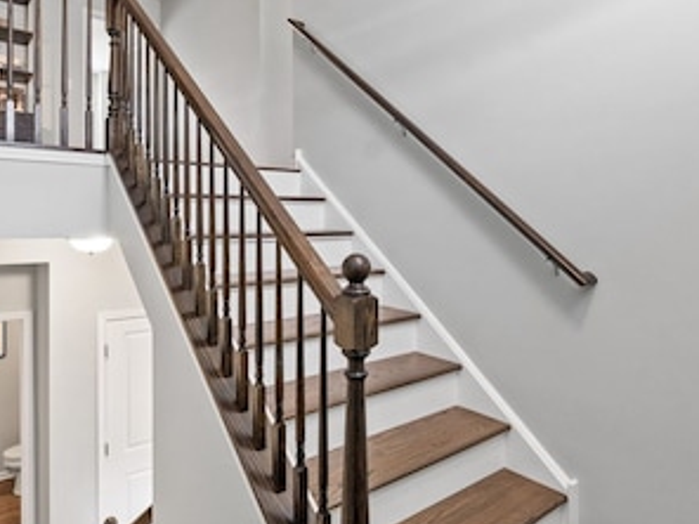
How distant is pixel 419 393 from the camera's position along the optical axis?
234 cm

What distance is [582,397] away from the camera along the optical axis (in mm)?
2122

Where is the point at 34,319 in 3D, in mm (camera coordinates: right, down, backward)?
(-2287, 408, -4472)

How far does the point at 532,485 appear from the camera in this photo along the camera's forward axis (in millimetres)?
2181

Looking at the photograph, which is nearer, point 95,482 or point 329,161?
point 329,161

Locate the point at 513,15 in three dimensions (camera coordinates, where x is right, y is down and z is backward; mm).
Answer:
(623, -941, -2279)

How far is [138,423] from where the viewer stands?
478 centimetres

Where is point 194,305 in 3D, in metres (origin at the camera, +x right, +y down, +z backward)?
(-0.53, 0.14, -2.09)

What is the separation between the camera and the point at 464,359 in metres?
2.49

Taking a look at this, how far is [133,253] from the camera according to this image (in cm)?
245

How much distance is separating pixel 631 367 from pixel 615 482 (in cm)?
39

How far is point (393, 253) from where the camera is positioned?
2810 millimetres

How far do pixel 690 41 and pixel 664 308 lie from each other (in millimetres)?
816

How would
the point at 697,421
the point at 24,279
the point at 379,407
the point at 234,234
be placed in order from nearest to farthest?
the point at 697,421 → the point at 379,407 → the point at 234,234 → the point at 24,279

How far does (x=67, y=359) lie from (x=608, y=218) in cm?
375

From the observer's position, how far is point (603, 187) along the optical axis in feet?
6.69

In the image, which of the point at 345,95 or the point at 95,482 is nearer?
the point at 345,95

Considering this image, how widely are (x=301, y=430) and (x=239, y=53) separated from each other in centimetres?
449

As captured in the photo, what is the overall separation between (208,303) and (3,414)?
5.54 metres

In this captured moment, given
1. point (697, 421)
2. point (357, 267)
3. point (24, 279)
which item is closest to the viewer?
point (357, 267)

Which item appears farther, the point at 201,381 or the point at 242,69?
the point at 242,69

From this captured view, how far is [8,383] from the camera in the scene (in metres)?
6.43

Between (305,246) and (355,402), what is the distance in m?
0.39
